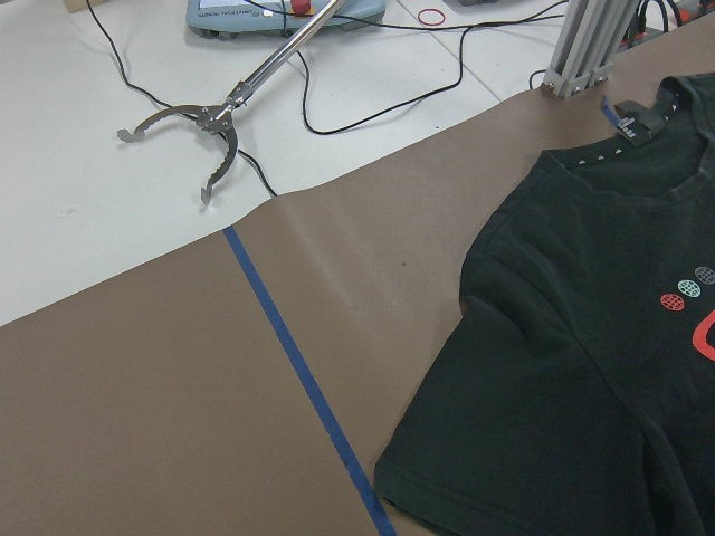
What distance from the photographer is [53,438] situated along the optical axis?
0.385 metres

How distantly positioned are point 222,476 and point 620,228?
0.389 m

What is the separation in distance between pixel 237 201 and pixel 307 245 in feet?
0.650

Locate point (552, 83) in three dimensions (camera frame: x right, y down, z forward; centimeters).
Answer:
(20.3, -19.7, 54.3)

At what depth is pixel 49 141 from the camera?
2.236ft

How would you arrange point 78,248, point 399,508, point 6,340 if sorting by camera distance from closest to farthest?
point 399,508 → point 6,340 → point 78,248

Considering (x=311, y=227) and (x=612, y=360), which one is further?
(x=311, y=227)

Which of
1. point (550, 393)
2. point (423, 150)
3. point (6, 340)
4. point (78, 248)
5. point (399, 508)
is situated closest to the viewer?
point (399, 508)

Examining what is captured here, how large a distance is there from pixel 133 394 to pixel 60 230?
0.305 meters

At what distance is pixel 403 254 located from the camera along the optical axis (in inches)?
18.10

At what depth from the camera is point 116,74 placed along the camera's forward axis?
2.456ft

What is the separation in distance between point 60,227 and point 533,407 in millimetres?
550

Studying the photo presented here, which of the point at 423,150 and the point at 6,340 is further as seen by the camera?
the point at 423,150

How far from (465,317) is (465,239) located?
0.274 ft

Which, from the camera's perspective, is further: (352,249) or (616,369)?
(352,249)

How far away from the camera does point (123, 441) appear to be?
383 millimetres

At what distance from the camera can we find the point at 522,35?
771 mm

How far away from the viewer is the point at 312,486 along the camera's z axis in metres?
0.364

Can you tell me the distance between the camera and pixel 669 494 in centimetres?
35.1

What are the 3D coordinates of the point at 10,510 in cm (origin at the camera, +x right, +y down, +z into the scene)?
(-24.3, 16.8, 36.0)

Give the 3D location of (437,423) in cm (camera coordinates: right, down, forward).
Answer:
(5.8, 11.2, 38.1)

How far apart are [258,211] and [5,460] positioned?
27.5 centimetres

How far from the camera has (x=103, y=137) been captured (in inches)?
26.92
